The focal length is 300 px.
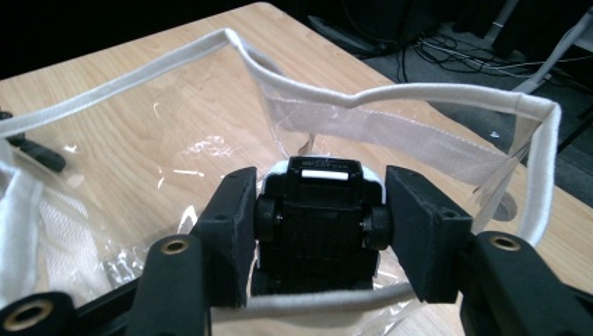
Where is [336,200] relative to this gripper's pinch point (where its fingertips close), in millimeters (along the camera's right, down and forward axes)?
(4, 2, -14)

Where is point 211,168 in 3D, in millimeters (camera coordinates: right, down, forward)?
(-95, 0, 347)

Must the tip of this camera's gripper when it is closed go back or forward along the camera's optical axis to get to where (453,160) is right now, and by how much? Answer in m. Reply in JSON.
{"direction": "forward", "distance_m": 0.072}

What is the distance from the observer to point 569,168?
124.1cm

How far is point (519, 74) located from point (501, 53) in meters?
0.179

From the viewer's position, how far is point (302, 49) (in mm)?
504

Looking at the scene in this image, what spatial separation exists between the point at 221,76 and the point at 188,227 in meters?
0.243

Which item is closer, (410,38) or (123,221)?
(123,221)

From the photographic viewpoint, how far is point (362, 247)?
0.318 feet

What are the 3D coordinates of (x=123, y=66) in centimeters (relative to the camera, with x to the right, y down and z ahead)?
(-25.3, -15.1, 44.4)

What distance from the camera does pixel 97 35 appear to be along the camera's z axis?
88.6 cm

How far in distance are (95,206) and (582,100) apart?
209.5cm

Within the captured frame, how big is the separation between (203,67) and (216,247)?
437 mm

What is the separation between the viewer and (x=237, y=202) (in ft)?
0.264

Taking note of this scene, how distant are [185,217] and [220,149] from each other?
0.095m

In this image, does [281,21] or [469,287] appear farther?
[281,21]

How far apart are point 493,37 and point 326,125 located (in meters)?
2.116

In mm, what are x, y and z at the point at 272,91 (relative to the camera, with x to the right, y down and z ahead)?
(-13, -44, 174)

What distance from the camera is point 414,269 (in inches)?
3.17

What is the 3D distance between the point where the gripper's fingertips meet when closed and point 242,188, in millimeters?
34

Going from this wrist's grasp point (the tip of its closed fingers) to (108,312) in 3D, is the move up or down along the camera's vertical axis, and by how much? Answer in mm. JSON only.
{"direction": "down", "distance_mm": 21}

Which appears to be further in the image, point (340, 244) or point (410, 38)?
point (410, 38)

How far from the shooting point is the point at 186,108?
1.318ft

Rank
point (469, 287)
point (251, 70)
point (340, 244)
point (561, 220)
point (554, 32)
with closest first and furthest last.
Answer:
point (469, 287), point (340, 244), point (251, 70), point (561, 220), point (554, 32)

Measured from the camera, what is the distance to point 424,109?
43.0 cm

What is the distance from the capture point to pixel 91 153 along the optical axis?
348 mm

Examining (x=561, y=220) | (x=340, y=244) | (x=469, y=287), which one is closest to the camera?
(x=469, y=287)
